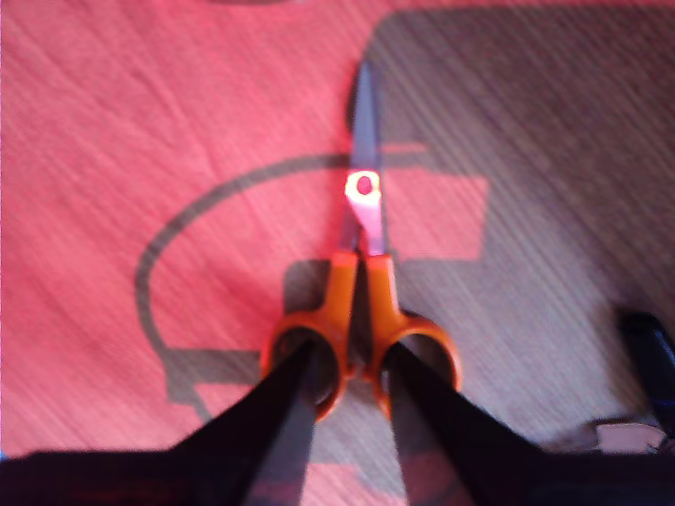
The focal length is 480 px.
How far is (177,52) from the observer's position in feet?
0.398

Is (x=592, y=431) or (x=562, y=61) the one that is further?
(x=592, y=431)

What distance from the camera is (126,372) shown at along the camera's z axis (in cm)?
14.6

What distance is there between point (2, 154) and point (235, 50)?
0.236ft

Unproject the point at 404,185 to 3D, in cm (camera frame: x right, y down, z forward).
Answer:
(1.6, -1.8, 12.4)

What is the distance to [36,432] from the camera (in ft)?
0.508

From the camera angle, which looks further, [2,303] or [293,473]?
[2,303]

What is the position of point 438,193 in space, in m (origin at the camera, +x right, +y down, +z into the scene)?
(0.024, -0.015, 0.123)

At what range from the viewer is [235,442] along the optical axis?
81 mm

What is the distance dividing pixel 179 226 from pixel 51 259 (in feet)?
0.133

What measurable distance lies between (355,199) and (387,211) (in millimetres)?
10

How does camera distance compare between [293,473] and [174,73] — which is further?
[174,73]

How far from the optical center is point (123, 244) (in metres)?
0.135

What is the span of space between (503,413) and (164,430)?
10.2 centimetres

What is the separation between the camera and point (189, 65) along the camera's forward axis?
0.122 metres

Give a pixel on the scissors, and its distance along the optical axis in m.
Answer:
(383, 295), 0.125 m

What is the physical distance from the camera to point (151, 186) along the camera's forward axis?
0.131 meters

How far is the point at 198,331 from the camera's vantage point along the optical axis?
0.459ft
